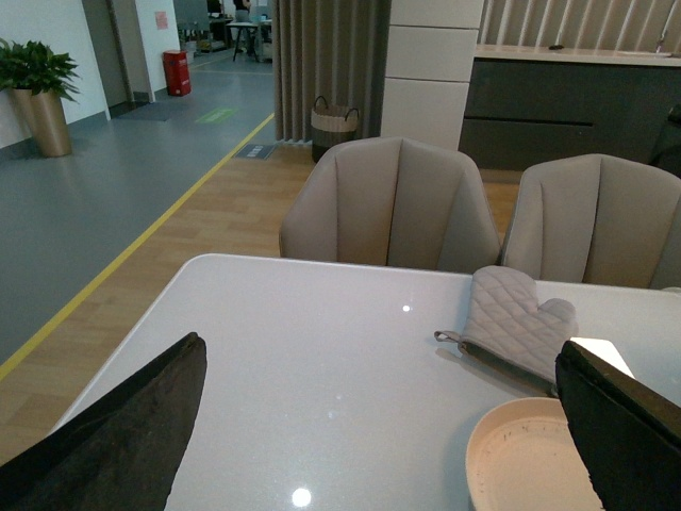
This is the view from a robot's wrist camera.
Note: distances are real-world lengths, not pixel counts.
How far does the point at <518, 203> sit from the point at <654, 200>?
26.2 centimetres or so.
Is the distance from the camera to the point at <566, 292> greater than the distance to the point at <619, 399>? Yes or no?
Yes.
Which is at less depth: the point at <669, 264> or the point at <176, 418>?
The point at <176, 418>, by the look of it.
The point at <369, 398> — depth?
Around 52.7 centimetres.
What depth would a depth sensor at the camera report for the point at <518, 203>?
85.4 centimetres.
